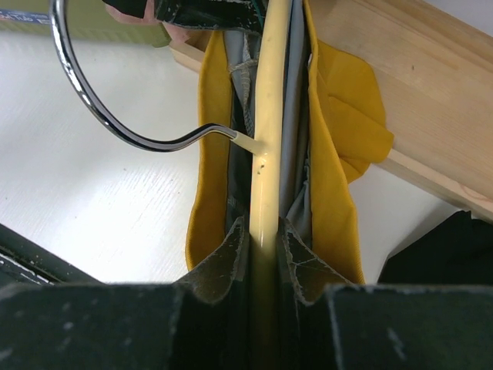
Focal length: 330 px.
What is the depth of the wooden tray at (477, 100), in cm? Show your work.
Actual size ≈ 23.5 cm
Edges: (394, 173), (468, 25)
Size in the image = √((468 - 394)² + (173 - 25)²) = 165 px
Distance = focal length × actual size / size in the image = 330 × 23.5 / 165 = 47.0 cm
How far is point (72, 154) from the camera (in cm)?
47.6
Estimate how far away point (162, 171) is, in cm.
48.2
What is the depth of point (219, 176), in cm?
17.7
